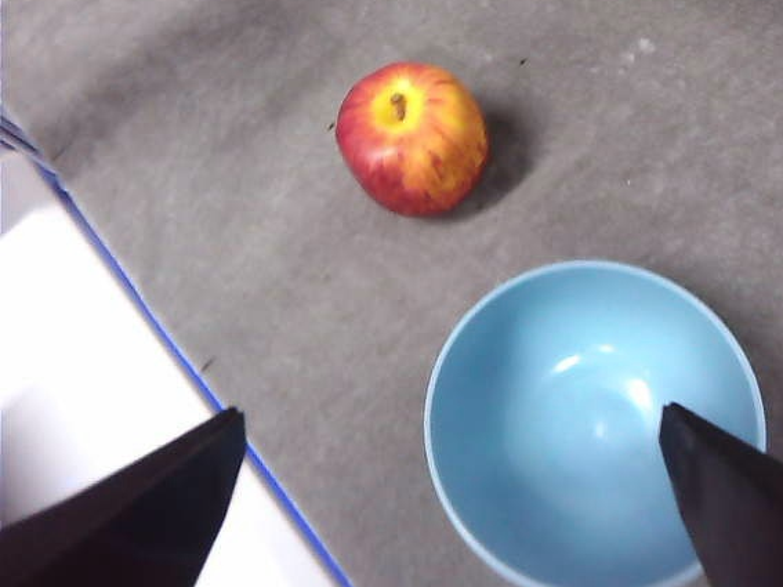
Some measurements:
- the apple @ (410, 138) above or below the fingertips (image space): above
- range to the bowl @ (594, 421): 28 cm
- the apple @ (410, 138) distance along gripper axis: 20 cm
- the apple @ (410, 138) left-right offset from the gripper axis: 2 cm to the left
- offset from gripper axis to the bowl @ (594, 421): 6 cm to the right, 9 cm down
